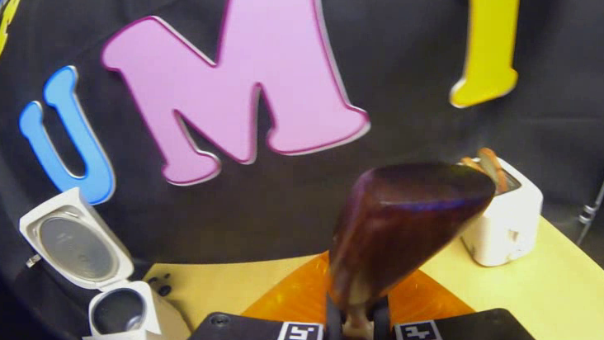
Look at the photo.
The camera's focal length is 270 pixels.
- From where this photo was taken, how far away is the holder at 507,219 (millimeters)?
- About 316 millimeters.
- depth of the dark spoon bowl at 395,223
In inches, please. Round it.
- About 2 inches.
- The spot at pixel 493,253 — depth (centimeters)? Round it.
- About 35 centimeters.
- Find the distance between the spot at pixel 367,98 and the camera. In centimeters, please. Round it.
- About 36 centimeters.
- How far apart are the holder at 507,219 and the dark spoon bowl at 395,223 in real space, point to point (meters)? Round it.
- About 0.40 meters.
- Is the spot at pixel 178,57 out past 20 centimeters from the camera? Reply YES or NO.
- YES.
